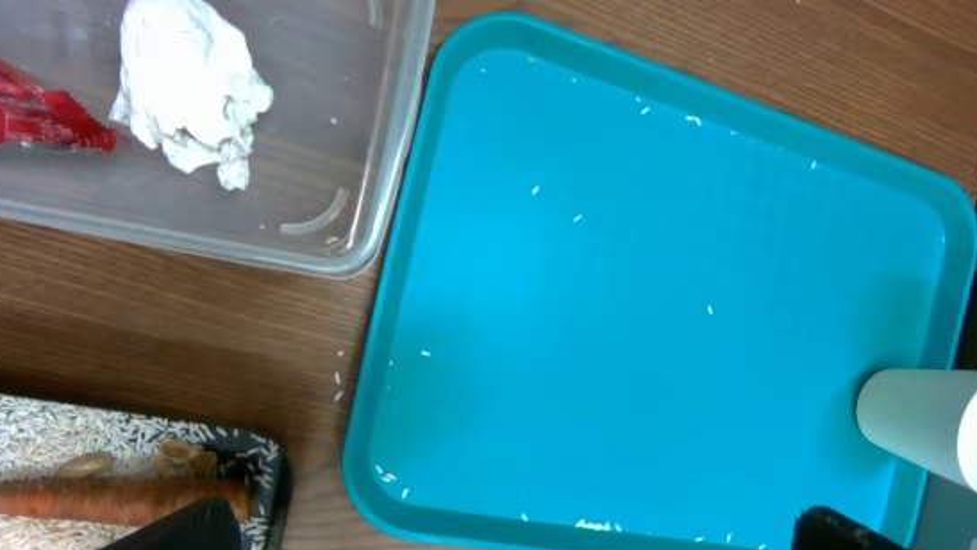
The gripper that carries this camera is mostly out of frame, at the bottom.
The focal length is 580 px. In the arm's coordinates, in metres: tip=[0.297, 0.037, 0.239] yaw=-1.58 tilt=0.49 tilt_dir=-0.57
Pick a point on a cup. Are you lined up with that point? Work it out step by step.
Cup: pixel (963, 420)
Going straight down, the gripper lands at: (399, 360)
Gap right in the image ~ 0.316 m
Gap up in the image ~ -0.032 m
Image right, in the arm's axes = (cos(yaw), sin(yaw)) = (cos(-1.58), sin(-1.58)) = (-0.009, -1.000)
Image up, in the arm's axes = (-sin(yaw), cos(yaw)) = (1.000, -0.009)
Move = gap right * image right + gap up * image up = 0.316 * (-0.009, -1.000) + (-0.032) * (1.000, -0.009) = (-0.035, -0.316) m
Target = tip + move = (0.297, 0.037) + (-0.035, -0.316) = (0.262, -0.279) m
Distance to move = sqrt((-0.035)**2 + (-0.316)**2) = 0.318 m
Lined up (within 0.02 m)? 0.318 >= 0.02, so no
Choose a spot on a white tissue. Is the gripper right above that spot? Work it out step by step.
White tissue: pixel (192, 99)
Going straight down, the gripper lands at: (399, 360)
Gap right in the image ~ -0.095 m
Gap up in the image ~ 0.124 m
Image right, in the arm's axes = (cos(yaw), sin(yaw)) = (cos(-1.58), sin(-1.58)) = (-0.009, -1.000)
Image up, in the arm's axes = (-sin(yaw), cos(yaw)) = (1.000, -0.009)
Move = gap right * image right + gap up * image up = -0.095 * (-0.009, -1.000) + 0.124 * (1.000, -0.009) = (0.125, 0.094) m
Target = tip + move = (0.297, 0.037) + (0.125, 0.094) = (0.422, 0.131) m
Distance to move = sqrt(0.125**2 + 0.094**2) = 0.156 m
Lined up (within 0.02 m)? 0.156 >= 0.02, so no
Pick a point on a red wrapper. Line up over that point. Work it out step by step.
Red wrapper: pixel (2, 109)
Going straight down, the gripper lands at: (399, 360)
Gap right in the image ~ -0.171 m
Gap up in the image ~ 0.115 m
Image right, in the arm's axes = (cos(yaw), sin(yaw)) = (cos(-1.58), sin(-1.58)) = (-0.009, -1.000)
Image up, in the arm's axes = (-sin(yaw), cos(yaw)) = (1.000, -0.009)
Move = gap right * image right + gap up * image up = -0.171 * (-0.009, -1.000) + 0.115 * (1.000, -0.009) = (0.117, 0.170) m
Target = tip + move = (0.297, 0.037) + (0.117, 0.170) = (0.414, 0.207) m
Distance to move = sqrt(0.117**2 + 0.170**2) = 0.206 m
Lined up to begin with (within 0.02 m)? 0.206 >= 0.02, so no
